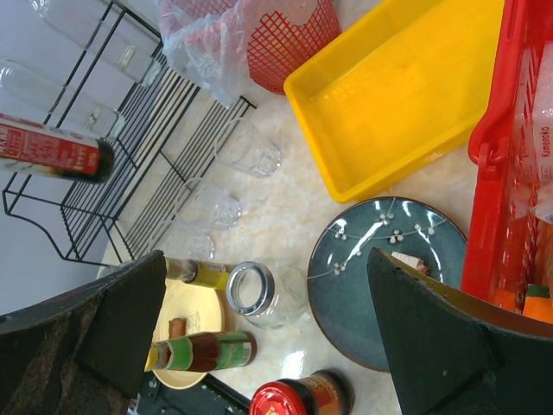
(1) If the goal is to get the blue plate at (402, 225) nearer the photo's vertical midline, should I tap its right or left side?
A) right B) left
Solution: A
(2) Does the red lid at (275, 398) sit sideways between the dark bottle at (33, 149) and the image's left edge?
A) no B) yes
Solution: A
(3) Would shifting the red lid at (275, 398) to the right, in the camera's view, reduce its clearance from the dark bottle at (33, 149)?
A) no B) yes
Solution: A
